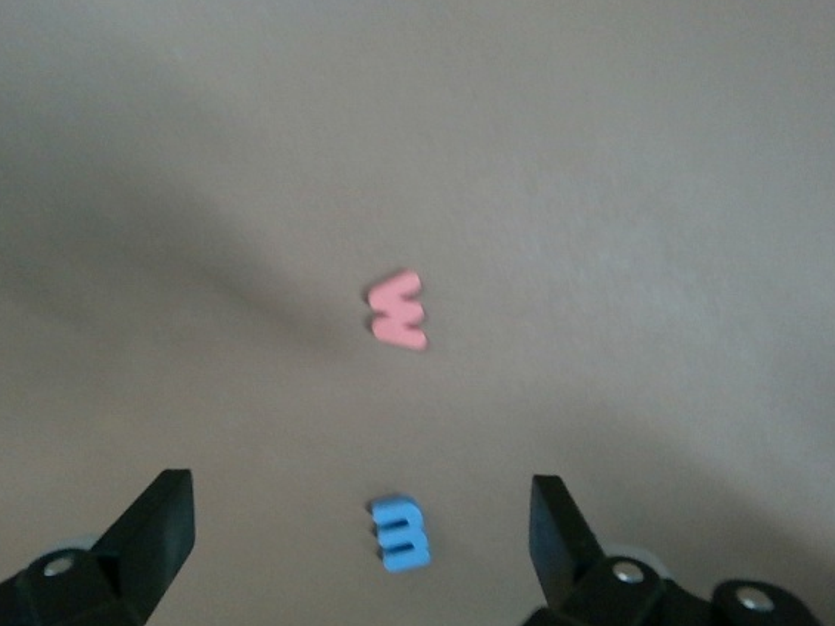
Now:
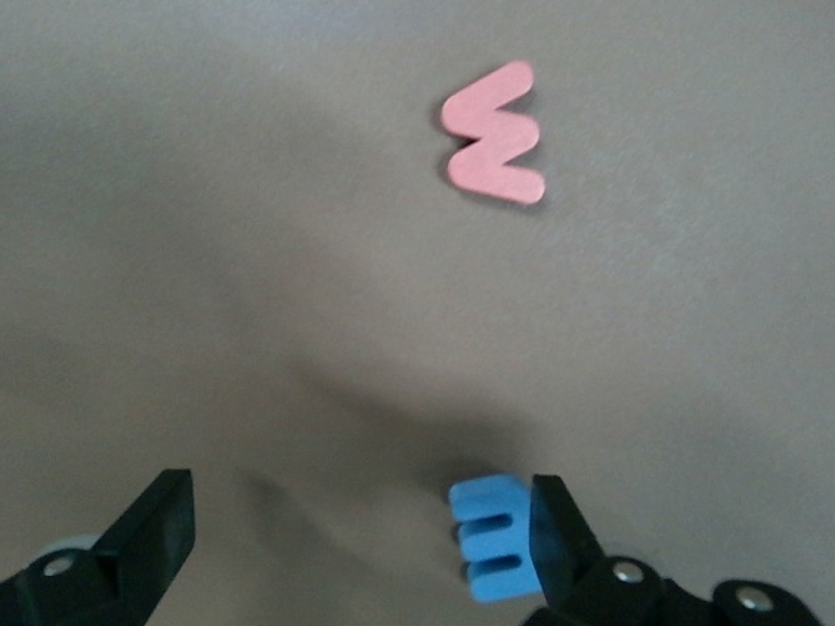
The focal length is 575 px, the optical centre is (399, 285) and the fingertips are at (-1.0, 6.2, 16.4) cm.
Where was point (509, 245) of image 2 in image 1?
[408, 369]
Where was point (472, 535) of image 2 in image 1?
[385, 531]
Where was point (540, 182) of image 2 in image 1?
[425, 337]
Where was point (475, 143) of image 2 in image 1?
[387, 317]
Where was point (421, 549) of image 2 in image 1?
[354, 540]
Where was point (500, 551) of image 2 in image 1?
[402, 541]
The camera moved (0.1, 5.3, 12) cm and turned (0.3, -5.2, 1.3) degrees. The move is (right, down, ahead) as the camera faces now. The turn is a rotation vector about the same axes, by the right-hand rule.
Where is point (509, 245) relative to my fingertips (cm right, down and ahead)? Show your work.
Same point in image 1: (408, 369)
Lens distortion: small
With the camera's turn undone = (408, 369) rotated by (-0.3, 5.2, -1.3) degrees = (462, 372)
Shift in y = 372 - 245 = 127 px
Pixels from centre = 372 - 285 = 87 px
Depth = (focal length * move down - pixels from centre * move ahead) / shift = (575 * 5.3 - 87 * 12) / 127 = (3047.5 - 1044) / 127 = 2003.5 / 127 = 15.8 cm
Right of the camera = (x - centre x) * depth / focal length = (509 - 399) * 15.8 / 575 = 3.0 cm
Down from the camera = (y - centre y) * depth / focal length = (245 - 285) * 15.8 / 575 = -1.1 cm
From the fingertips = (right, down, depth) - fingertips = (3.0, -1.1, 15.8) - (-1.0, 6.2, 16.4) = (4.0, -7.3, -0.6) cm
Would the fingertips close on that exact spot? no
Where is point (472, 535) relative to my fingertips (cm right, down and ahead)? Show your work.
Same point in image 1: (385, 531)
Lens distortion: small
With the camera's turn undone = (385, 531) rotated by (-0.3, 5.2, -1.3) degrees = (443, 535)
Shift in x = 443 - 472 = -29 px
Pixels from centre = 443 - 399 = 44 px
Depth = (focal length * move right - pixels from centre * move ahead) / shift = (575 * 0.1 - 44 * 12) / (-29) = (57.5 - 528) / (-29) = -470.5 / (-29) = 16.2 cm
Right of the camera = (x - centre x) * depth / focal length = (472 - 399) * 16.2 / 575 = 2.1 cm
Down from the camera = (y - centre y) * depth / focal length = (535 - 285) * 16.2 / 575 = 7.0 cm
From the fingertips = (right, down, depth) - fingertips = (2.1, 7.0, 16.2) - (-1.0, 6.2, 16.4) = (3.1, 0.8, -0.2) cm
Would the fingertips close on that exact spot? maybe
